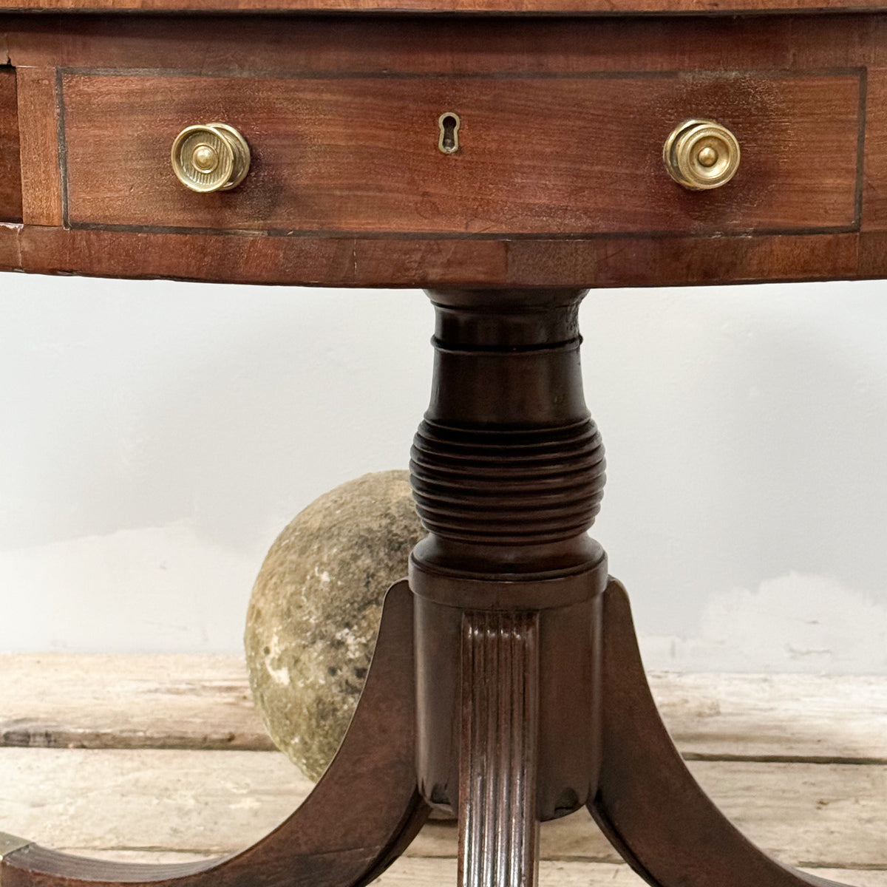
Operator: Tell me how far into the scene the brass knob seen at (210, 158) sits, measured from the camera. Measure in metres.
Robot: 1.168 metres
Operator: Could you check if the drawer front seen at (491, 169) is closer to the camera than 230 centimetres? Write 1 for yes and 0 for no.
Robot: 1
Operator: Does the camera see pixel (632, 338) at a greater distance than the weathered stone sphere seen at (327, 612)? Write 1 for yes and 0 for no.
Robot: 1
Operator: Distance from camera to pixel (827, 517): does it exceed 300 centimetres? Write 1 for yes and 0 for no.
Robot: 0
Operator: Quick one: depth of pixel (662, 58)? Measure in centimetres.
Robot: 115.3 centimetres
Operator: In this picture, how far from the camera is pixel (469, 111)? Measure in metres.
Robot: 1.156 metres
